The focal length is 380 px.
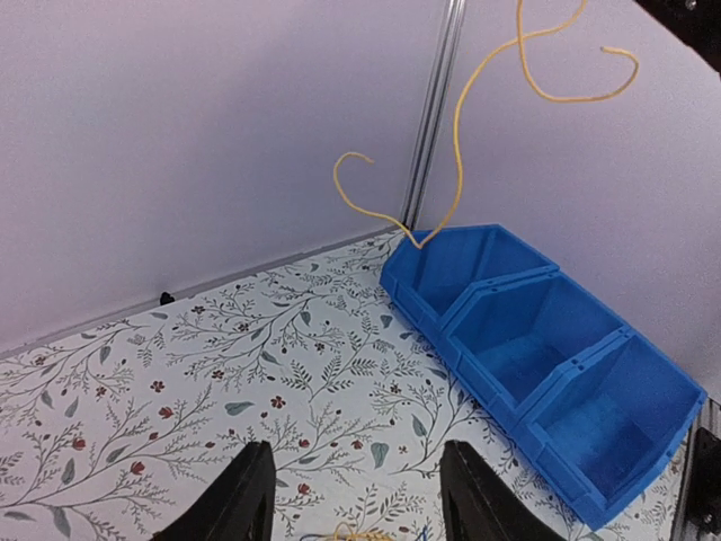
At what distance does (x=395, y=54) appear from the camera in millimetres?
629

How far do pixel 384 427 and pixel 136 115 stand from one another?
468mm

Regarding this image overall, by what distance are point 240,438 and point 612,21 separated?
2.673ft

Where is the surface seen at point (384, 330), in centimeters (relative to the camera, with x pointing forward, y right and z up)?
(54.3, 4.0, -9.4)

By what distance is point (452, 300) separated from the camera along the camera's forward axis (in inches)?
24.76

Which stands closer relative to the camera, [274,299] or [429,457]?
[429,457]

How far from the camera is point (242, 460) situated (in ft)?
0.266

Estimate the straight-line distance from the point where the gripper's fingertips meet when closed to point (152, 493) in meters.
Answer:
0.310

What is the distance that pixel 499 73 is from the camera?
0.647m

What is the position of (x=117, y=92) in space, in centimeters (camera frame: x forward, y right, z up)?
(35.8, -27.9, 20.1)

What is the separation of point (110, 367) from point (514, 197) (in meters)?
0.729

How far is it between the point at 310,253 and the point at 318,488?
1.490 ft

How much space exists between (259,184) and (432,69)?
1.435 feet

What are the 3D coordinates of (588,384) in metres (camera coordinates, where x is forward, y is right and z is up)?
(0.417, 0.299, -0.154)

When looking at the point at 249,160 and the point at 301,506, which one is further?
the point at 249,160

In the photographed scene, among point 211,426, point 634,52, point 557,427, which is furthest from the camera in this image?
point 634,52

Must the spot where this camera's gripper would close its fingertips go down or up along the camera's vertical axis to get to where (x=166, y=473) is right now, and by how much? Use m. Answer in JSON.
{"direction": "down", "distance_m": 0.148}

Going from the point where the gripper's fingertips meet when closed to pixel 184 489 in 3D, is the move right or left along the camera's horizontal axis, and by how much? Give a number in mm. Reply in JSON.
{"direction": "left", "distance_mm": 162}

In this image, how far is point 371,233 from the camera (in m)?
0.829

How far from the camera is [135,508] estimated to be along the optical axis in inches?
10.25

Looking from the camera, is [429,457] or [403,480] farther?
[429,457]

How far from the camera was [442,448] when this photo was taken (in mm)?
384

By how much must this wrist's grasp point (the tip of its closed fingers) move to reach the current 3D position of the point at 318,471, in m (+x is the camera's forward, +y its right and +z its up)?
(0.246, -0.038, -0.151)

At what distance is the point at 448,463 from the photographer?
89 mm

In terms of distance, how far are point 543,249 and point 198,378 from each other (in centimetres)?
63.4

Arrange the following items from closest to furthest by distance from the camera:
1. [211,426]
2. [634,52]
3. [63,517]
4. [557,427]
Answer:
[63,517] → [211,426] → [557,427] → [634,52]

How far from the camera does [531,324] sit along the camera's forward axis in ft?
1.870
